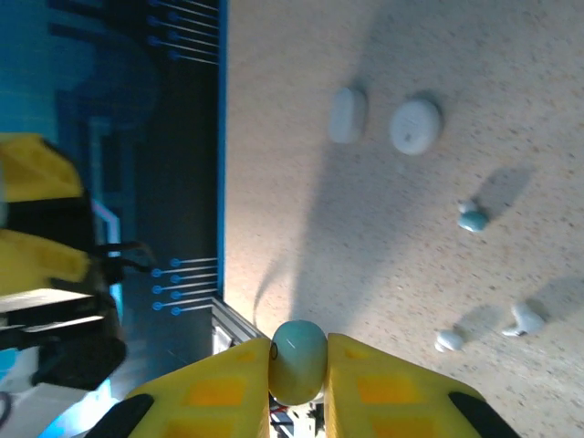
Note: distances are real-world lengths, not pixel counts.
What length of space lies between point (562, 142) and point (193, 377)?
0.904ft

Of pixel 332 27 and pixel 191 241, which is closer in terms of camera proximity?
pixel 332 27

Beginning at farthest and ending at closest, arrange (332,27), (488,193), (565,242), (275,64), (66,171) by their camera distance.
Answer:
(275,64)
(332,27)
(488,193)
(565,242)
(66,171)

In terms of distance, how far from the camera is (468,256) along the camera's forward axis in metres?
0.30

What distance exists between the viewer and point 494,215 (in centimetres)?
27.9

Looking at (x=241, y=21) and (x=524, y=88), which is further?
(x=241, y=21)

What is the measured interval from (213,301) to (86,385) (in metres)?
0.50

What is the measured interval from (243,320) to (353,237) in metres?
0.36

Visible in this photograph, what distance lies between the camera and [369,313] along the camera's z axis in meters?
0.40

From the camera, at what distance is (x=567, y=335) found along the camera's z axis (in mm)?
240

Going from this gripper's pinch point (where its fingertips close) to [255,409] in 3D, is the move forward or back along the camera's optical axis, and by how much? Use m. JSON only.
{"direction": "back", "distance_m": 0.034}

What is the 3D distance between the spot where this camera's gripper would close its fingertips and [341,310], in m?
0.36

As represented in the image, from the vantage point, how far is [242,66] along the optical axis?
2.141ft

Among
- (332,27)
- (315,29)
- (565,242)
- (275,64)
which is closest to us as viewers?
(565,242)

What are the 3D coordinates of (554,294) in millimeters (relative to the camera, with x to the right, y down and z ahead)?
(182, 50, 246)

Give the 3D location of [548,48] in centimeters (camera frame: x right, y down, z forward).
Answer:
(17.6, -11.9, 24.3)

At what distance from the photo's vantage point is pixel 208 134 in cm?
77.9

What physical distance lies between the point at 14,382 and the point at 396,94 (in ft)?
1.49

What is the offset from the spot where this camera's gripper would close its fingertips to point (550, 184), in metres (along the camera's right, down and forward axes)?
(0.177, -0.061, 0.152)

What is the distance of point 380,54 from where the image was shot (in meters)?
0.37

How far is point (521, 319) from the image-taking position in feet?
0.83

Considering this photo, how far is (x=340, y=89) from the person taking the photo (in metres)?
0.39

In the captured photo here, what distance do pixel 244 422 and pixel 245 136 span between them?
0.63 metres

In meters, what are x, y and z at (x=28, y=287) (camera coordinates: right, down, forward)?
(-0.121, 0.030, 0.162)

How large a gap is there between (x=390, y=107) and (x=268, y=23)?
0.32 meters

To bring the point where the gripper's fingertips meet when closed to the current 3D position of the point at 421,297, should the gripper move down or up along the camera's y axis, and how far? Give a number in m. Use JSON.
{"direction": "down", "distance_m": 0.037}

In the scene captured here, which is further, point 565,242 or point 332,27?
point 332,27
